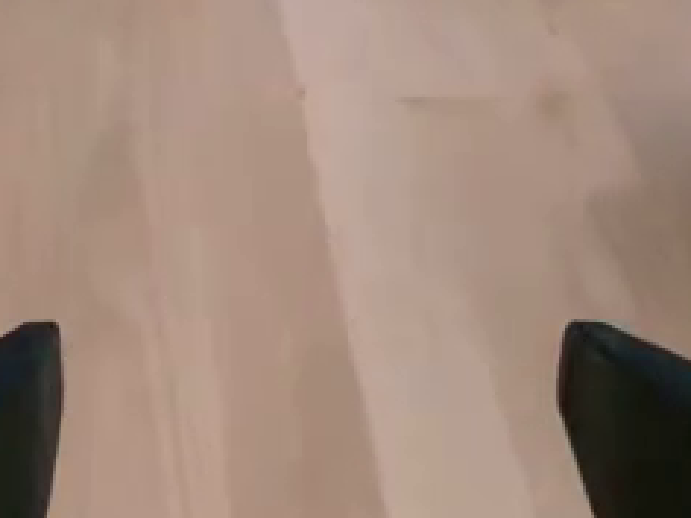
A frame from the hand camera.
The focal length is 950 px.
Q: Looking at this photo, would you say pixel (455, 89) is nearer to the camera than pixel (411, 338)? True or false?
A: false
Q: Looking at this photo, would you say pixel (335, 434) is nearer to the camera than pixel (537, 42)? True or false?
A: true
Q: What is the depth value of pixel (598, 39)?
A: Pixel (598, 39) sits about 47.7 centimetres away.
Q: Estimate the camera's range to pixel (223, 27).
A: 45.4 centimetres from the camera.
